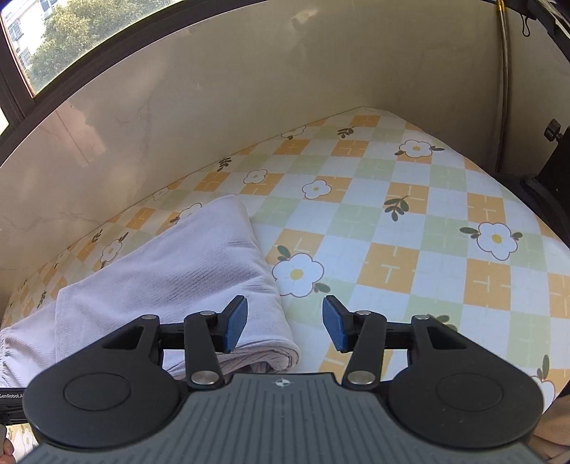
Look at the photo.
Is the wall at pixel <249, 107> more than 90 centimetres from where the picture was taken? No
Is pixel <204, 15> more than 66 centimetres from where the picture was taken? No
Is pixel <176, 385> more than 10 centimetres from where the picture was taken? No
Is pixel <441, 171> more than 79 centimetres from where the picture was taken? No
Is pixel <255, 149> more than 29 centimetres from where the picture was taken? Yes
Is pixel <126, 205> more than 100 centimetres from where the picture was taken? No
